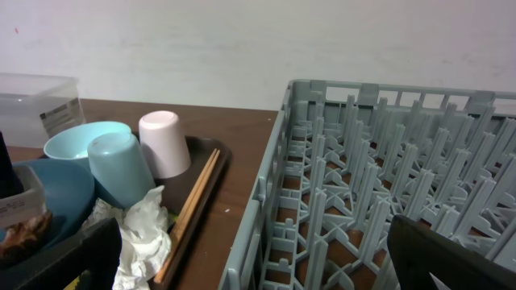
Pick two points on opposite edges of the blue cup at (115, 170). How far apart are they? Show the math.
Physical size ≈ 6.0 cm
Edge pixels: (96, 179), (144, 159)
Size in the image = √((144 − 96)² + (179 − 159)²) = 52 px
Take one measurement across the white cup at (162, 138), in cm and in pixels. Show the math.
Physical size ≈ 10.0 cm
Edge pixels: (155, 111), (172, 176)
Size in the image = √((172 − 155)² + (176 − 111)²) = 67 px
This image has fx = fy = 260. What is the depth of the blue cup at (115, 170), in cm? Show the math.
Distance from the camera = focal length × physical size ÷ size in the image = 260 × 6.0 ÷ 52 = 30.0 cm
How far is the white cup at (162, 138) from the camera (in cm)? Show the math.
Distance from the camera = focal length × physical size ÷ size in the image = 260 × 10.0 ÷ 67 = 38.8 cm
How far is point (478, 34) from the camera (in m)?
0.484
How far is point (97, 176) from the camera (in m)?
0.312
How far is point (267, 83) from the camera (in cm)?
59.5
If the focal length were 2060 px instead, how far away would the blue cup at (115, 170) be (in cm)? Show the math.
Distance from the camera = focal length × physical size ÷ size in the image = 2060 × 6.0 ÷ 52 = 237.7 cm
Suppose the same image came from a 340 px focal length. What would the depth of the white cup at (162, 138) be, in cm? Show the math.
Distance from the camera = focal length × physical size ÷ size in the image = 340 × 10.0 ÷ 67 = 50.7 cm
